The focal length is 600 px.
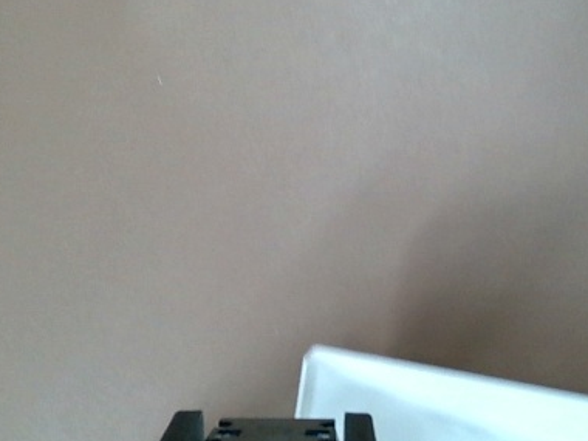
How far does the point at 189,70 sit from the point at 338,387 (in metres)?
0.202

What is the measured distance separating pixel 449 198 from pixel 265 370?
0.153 metres

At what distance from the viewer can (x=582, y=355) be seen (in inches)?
13.23

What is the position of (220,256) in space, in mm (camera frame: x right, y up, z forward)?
(-44, -22, 366)

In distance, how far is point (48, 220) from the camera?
0.383 metres

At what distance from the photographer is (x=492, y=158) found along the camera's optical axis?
0.331 metres

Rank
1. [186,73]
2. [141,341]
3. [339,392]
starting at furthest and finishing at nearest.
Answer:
[141,341] → [186,73] → [339,392]

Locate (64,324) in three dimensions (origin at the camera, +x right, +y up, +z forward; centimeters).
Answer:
(-14.8, -6.7, 39.0)

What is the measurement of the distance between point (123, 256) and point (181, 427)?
0.804ft

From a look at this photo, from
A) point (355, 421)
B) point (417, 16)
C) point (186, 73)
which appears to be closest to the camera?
point (355, 421)

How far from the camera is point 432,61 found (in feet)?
1.083

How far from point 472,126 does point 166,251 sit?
0.644 feet

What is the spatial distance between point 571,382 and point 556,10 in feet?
0.686

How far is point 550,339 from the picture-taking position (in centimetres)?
33.8

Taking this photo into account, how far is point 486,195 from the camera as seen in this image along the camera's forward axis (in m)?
0.334

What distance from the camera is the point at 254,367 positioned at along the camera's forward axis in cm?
37.1

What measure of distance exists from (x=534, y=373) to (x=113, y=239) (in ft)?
0.875

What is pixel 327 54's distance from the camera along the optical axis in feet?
1.116

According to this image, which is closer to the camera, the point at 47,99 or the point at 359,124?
the point at 359,124

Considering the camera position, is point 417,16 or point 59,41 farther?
point 59,41

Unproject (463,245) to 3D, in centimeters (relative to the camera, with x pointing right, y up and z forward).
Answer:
(9.7, -1.4, 34.0)

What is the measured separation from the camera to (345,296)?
356mm
